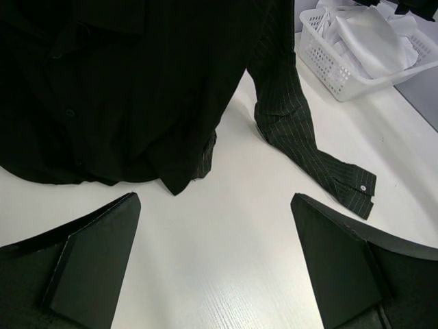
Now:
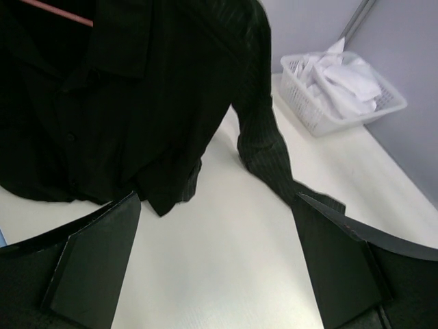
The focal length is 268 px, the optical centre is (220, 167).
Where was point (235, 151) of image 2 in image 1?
[252, 121]
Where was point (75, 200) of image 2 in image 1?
[84, 181]
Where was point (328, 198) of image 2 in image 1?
[357, 168]
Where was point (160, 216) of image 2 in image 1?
[174, 195]
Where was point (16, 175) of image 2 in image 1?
[19, 157]
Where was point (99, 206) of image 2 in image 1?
[109, 187]
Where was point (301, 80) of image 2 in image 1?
[324, 37]
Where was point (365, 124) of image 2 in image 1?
[395, 84]
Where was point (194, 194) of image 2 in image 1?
[209, 169]
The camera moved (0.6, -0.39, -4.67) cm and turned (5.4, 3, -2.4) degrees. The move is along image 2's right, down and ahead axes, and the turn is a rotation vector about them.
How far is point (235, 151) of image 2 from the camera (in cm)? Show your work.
Same point in image 1: (252, 121)
Lens distortion: small
With the camera's turn undone = (252, 121) rotated by (-5.4, -3, 2.4) degrees = (239, 148)
Disparity in x = 239 − 235 = 4 px, too small to triangulate
Depth by eye ≈ 64.8 cm
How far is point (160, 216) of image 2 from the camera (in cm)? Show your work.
Same point in image 1: (174, 195)
Lens distortion: small
With the camera's turn undone = (174, 195) rotated by (-5.4, -3, 2.4) degrees = (157, 219)
Disparity in x = 157 − 160 = -3 px, too small to triangulate
Depth by eye ≈ 50.1 cm
